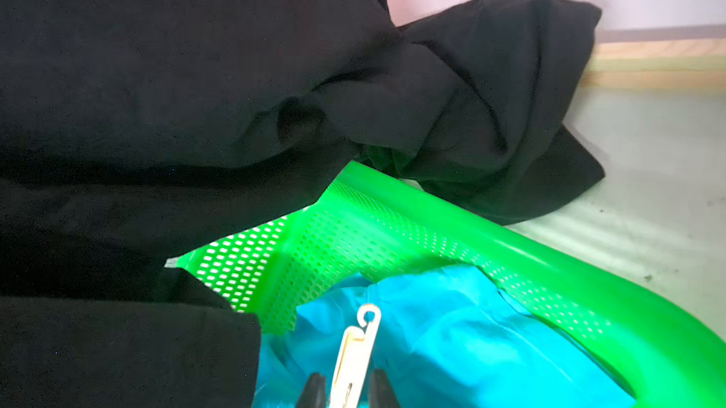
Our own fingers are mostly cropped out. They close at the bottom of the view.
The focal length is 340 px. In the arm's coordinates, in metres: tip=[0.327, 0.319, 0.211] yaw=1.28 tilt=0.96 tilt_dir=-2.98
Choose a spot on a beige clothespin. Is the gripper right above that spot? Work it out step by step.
Beige clothespin: pixel (349, 381)
Going straight down, the gripper lands at: (480, 360)
Offset right in the picture ≈ 0.000 m
Offset up in the picture ≈ 0.002 m
Picture right, in the arm's axes = (cos(yaw), sin(yaw)) = (cos(1.28), sin(1.28)) = (0.287, 0.958)
Picture up, in the arm's axes = (-sin(yaw), cos(yaw)) = (-0.958, 0.287)
Move = offset right × picture right + offset up × picture up = 0.000 × (0.287, 0.958) + 0.002 × (-0.958, 0.287) = (-0.002, 0.001) m
Target = tip + move = (0.327, 0.319) + (-0.002, 0.001) = (0.325, 0.320) m
Distance to move = √((-0.002)² + 0.001²) = 0.002 m
Lined up (within 0.02 m)? 0.002 < 0.02, so yes
